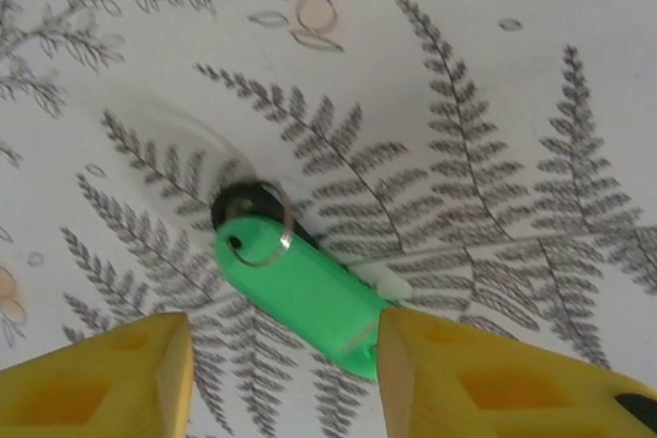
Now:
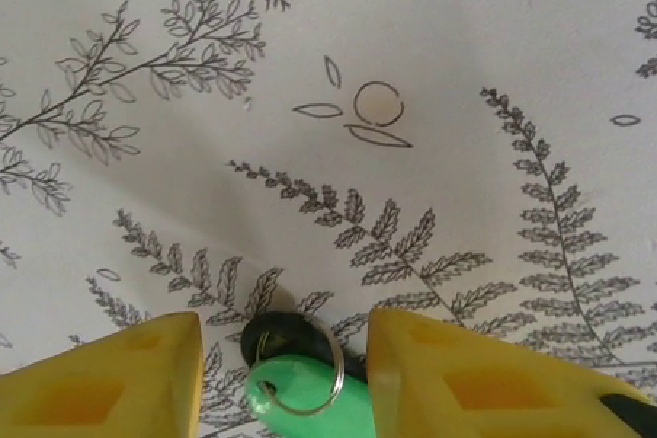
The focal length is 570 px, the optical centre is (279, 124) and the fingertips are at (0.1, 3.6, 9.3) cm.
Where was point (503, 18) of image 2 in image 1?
out of view
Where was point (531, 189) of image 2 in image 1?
[437, 86]
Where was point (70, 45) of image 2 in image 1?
out of view
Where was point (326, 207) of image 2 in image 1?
[274, 104]
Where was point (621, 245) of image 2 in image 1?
[509, 133]
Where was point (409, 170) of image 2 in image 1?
[340, 71]
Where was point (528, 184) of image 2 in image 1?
[435, 81]
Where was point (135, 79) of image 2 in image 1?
out of view
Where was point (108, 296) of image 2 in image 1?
[94, 190]
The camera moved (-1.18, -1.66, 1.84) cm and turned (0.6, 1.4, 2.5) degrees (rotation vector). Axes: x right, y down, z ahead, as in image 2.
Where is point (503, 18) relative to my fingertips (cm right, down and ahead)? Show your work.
In image 1: out of view, so can't triangulate
Depth by eye ≈ 7.7 cm
Right of the camera = (x − centre x) × depth ÷ focal length = (503 − 279) × 7.7 ÷ 570 = 3.0 cm
Down from the camera = (y − centre y) × depth ÷ focal length = (18 − 124) × 7.7 ÷ 570 = -1.4 cm
Offset = (right, down, depth) − fingertips = (3.0, -1.4, 7.7) − (0.1, 3.6, 9.3) = (2.9, -5.0, -1.6) cm
Is that point where the fingertips would close? no
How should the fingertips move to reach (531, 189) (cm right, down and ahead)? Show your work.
In image 1: (437, 86)
Lens distortion: small
With the camera's turn undone = (437, 86) rotated by (-0.6, -1.4, -2.5) degrees = (420, 86)
Disparity in x = 420 − 531 = -111 px
Pixels from centre = 420 − 279 = 141 px
Depth = (focal length × move right − pixels from centre × move ahead) ÷ disparity = (570 × (-1.18) − 141 × 1.84) ÷ (-111) = (-672.6 − 259.44) ÷ (-111) = -932.04 ÷ (-111) = 8.4 cm
Right of the camera = (x − centre x) × depth ÷ focal length = (531 − 279) × 8.4 ÷ 570 = 3.7 cm
Down from the camera = (y − centre y) × depth ÷ focal length = (189 − 124) × 8.4 ÷ 570 = 1.0 cm
Offset = (right, down, depth) − fingertips = (3.7, 1.0, 8.4) − (0.1, 3.6, 9.3) = (3.6, -2.6, -0.9) cm
Is that point where the fingertips would close? no
